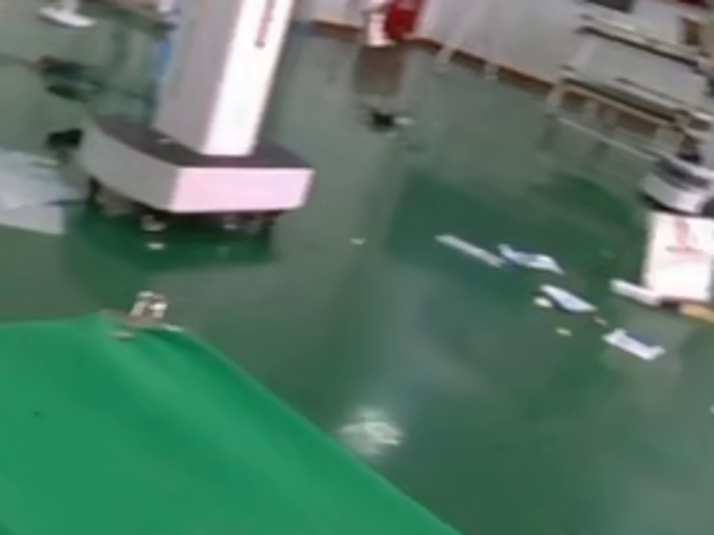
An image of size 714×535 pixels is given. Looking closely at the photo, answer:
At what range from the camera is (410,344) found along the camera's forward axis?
298.8cm

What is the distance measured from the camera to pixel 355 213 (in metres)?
3.958

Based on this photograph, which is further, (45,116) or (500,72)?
(500,72)

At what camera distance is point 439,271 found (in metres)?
3.616

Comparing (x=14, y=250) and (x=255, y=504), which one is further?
(x=14, y=250)

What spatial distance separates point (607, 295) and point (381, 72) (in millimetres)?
3148

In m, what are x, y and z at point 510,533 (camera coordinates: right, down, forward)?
(0.318, 0.557, 2.216)

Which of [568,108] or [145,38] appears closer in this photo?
[145,38]

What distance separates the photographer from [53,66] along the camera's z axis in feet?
15.260

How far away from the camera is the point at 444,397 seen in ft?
8.924

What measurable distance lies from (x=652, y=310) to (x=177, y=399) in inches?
131.43

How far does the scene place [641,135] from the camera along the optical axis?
6.417m

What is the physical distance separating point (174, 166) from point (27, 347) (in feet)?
7.591

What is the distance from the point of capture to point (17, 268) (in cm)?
269.5

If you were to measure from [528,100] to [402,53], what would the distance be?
3.205 feet

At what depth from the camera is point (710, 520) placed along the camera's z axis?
99.82 inches

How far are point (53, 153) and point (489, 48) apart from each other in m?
4.401

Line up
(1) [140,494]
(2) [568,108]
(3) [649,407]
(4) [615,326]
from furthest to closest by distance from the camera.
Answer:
(2) [568,108]
(4) [615,326]
(3) [649,407]
(1) [140,494]

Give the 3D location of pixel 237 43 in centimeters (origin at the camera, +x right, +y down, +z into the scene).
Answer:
(-35.9, -67.3, 303.7)

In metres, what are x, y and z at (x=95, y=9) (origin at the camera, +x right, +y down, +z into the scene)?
(-1.554, -1.539, 5.957)

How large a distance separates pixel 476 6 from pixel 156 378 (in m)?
6.909

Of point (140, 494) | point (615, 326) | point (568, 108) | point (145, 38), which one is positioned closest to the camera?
point (140, 494)

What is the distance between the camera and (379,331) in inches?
118.44
